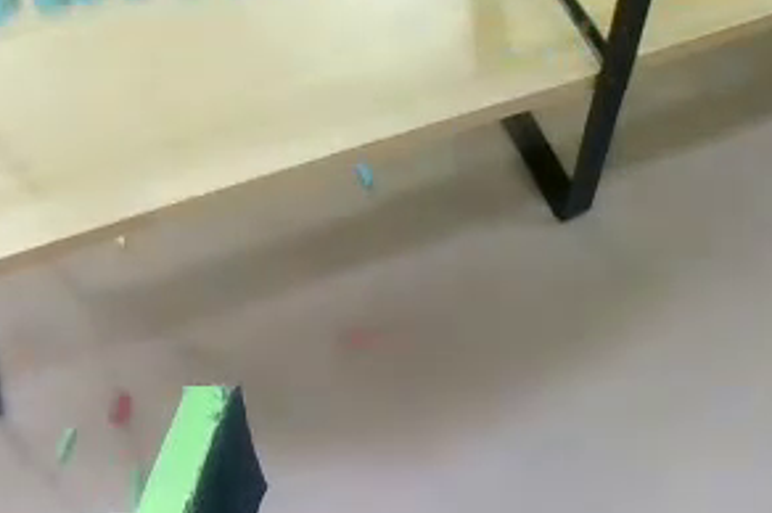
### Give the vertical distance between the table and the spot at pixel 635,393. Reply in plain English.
Measured up from the table, the spot at pixel 635,393 is at 0.000 m.

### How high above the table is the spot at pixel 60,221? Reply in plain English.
Relative to the table, the height of the spot at pixel 60,221 is 0.161 m.

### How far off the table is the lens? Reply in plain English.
The camera is 0.564 m above the table.

